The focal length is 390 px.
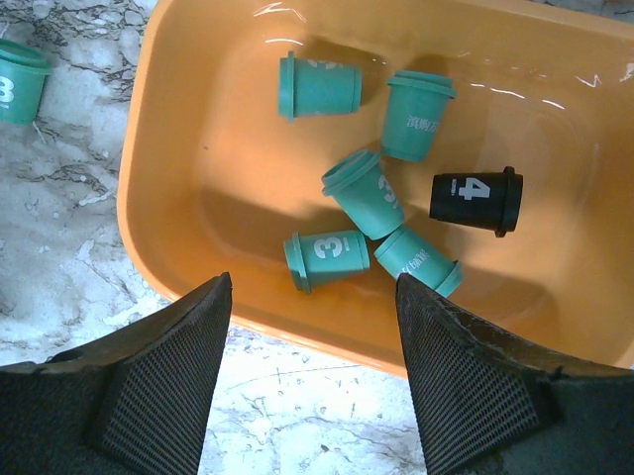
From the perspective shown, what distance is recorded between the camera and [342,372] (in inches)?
9.98

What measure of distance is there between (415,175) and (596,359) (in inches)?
4.93

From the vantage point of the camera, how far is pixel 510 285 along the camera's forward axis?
0.227 metres

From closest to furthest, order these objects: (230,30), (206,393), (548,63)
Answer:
(206,393) → (548,63) → (230,30)

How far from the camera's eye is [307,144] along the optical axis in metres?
0.230

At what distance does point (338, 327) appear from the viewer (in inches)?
7.74

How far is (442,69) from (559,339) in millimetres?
155

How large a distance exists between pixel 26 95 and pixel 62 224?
3.28 inches

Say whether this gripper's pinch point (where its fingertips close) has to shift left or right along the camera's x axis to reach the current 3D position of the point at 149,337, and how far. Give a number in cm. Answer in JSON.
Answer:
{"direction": "left", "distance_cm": 3.3}

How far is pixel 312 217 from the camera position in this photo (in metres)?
0.237

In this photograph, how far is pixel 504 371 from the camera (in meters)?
0.062

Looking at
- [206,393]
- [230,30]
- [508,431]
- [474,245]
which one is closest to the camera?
[508,431]

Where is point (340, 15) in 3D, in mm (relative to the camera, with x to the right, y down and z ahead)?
(10, -110, 189)

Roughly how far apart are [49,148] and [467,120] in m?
0.267

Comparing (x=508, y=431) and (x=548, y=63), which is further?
(x=548, y=63)

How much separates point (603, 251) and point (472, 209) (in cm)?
6.9

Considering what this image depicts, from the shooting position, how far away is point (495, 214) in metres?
0.192

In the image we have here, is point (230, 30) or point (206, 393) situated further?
point (230, 30)

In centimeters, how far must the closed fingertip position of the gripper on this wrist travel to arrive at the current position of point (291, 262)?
6.1

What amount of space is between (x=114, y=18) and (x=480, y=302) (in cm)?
28.4

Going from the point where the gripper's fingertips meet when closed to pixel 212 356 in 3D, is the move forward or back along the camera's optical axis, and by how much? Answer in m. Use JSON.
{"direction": "back", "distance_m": 0.025}

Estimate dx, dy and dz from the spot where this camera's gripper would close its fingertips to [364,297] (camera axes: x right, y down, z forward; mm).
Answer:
(33, 17, 84)

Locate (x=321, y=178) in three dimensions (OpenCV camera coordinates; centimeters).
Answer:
(0.1, -3.3, 21.0)

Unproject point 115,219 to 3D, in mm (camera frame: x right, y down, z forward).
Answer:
(-137, -14, 259)

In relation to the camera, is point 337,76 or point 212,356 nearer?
point 212,356

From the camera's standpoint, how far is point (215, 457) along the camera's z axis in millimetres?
277

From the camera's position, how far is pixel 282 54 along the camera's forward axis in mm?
222
